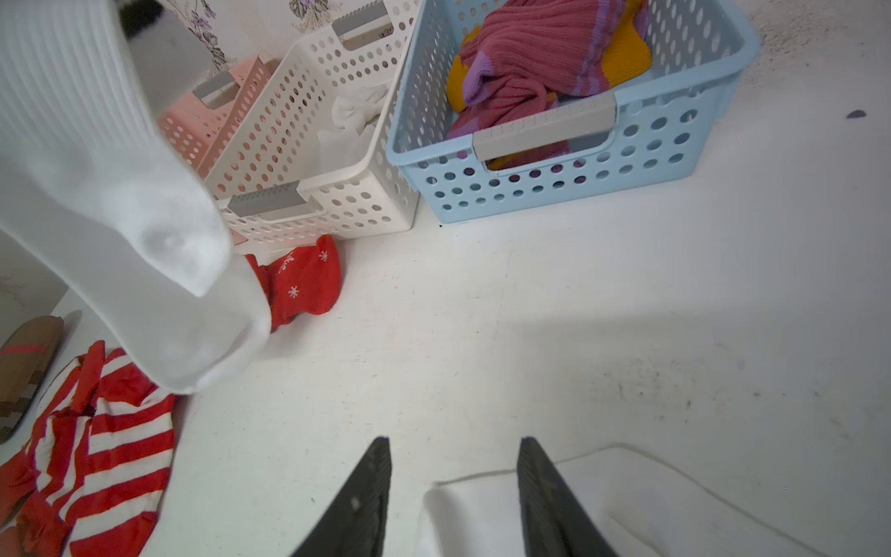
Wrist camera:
Prompt: How far past the fingertips, in the pointing direction, is the white basket located at column 360, row 198?
Response: 19.3 centimetres

Prompt: Relative to my gripper, is the white basket located at column 360, row 198 on the left or the right?
Response: Left

Prompt: Quick one: fingertip distance to the blue basket located at column 635, row 132?
Response: 19.5 centimetres

Prompt: on the wrist cam picture how far up or down is the white basket located at column 360, row 198 from where the fingers aim
Response: Up by 2.7 centimetres

